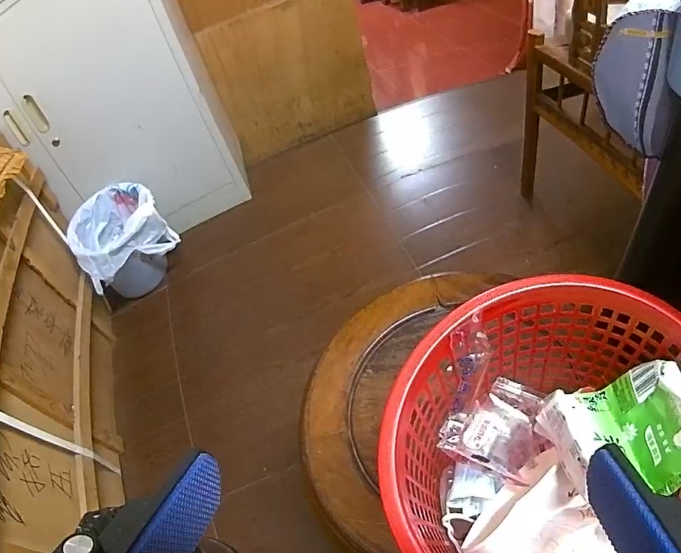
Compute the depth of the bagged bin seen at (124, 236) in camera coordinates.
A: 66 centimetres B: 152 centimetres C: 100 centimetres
C
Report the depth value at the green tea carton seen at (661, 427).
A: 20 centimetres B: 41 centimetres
A
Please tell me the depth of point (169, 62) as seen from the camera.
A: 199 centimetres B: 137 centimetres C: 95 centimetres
C
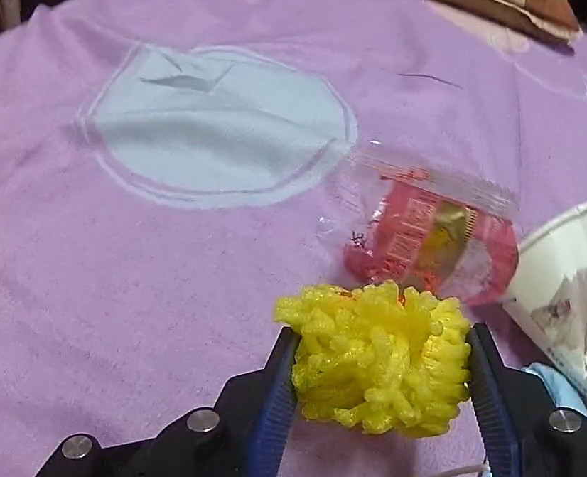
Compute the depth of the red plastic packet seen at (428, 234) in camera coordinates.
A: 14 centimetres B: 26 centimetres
A
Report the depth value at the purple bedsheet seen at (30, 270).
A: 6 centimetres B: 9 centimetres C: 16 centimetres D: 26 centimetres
C
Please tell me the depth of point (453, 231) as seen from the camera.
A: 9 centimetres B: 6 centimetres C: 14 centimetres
C
